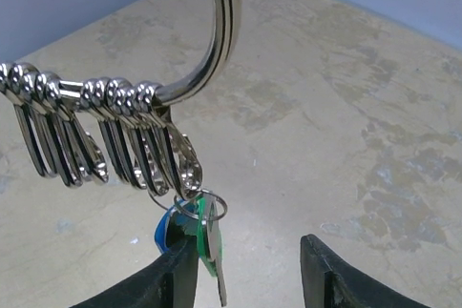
- right of the claw: the keys near (x=202, y=240)?
- no
